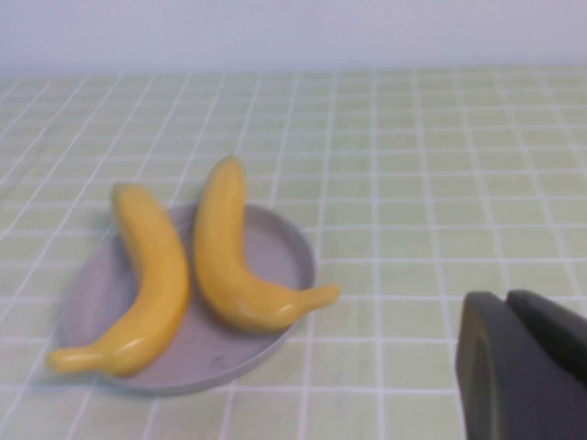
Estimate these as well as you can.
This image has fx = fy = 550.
- Estimate how far from the lens pixel column 278, row 228 is. Answer in centimetres. Leave out the unit.
= 46.9
- quick q: the bananas near column 150, row 276 farther from cam than the grey plate near column 274, row 242?
= no
- What is the distance between the camera and pixel column 382, row 412 (centimetres)? Leave out the unit.
= 34.6
- Along the viewing direction, how far away is pixel column 441, row 161 (centimetres)? Leave out the unit.
= 55.0
- Check whether the distance from the camera to pixel column 238, row 136 is below 130 centimeters.
= yes
- Would you say pixel column 503, row 172 sits under 30 centimeters away from the camera?
= no
